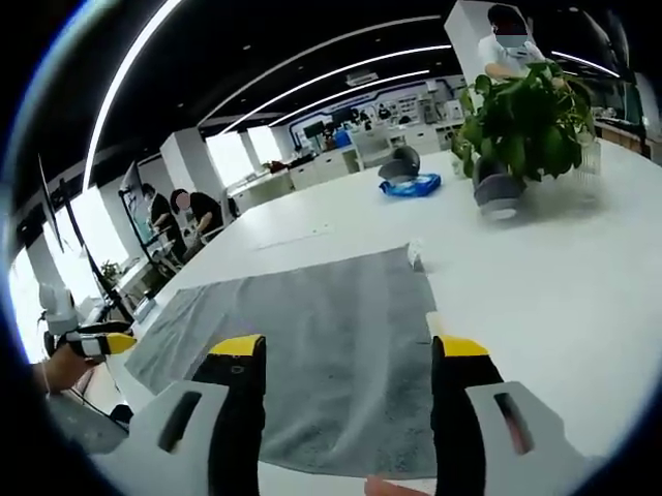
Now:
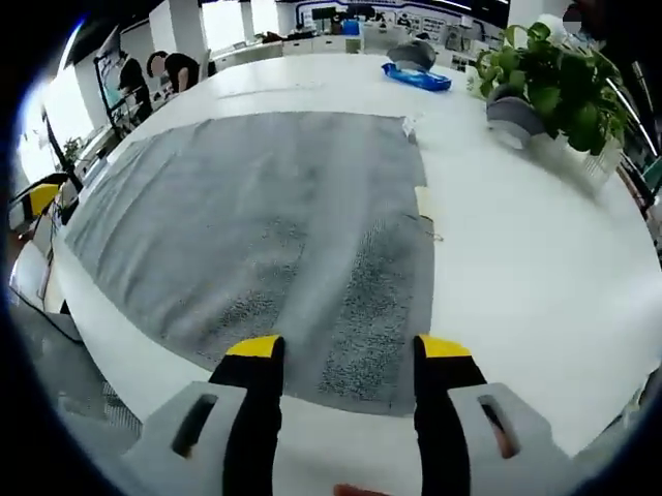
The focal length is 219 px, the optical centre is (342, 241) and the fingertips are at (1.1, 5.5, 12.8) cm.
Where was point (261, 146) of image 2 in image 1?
[301, 305]
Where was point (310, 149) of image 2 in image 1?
[341, 303]
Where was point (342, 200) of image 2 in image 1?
[373, 344]
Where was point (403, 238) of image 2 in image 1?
[421, 360]
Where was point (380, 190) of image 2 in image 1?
[398, 327]
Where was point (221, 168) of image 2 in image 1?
[273, 327]
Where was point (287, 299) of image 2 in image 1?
[345, 419]
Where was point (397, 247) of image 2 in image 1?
[417, 369]
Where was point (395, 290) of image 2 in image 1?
[420, 398]
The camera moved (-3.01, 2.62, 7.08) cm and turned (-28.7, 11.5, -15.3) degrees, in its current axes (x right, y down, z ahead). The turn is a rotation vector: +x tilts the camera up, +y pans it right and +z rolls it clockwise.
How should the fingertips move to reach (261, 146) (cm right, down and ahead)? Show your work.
Match in image 1: (301, 305)
Lens distortion: too large to triangulate
Estimated depth ≈ 23.7 cm
Right of the camera ≈ -9.9 cm
Down from the camera ≈ -11.7 cm
From the fingertips = (right, down, depth) - fingertips = (-9.9, -11.7, 23.7) - (1.1, 5.5, 12.8) = (-11.0, -17.2, 10.9) cm
If I closed now, would that point be between the fingertips? no
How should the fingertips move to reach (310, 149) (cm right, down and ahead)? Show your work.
Match in image 1: (341, 303)
Lens distortion: too large to triangulate
Estimated depth ≈ 22.7 cm
Right of the camera ≈ -3.5 cm
Down from the camera ≈ -10.3 cm
From the fingertips = (right, down, depth) - fingertips = (-3.5, -10.3, 22.7) - (1.1, 5.5, 12.8) = (-4.6, -15.8, 9.9) cm
If I closed now, would that point be between the fingertips? no
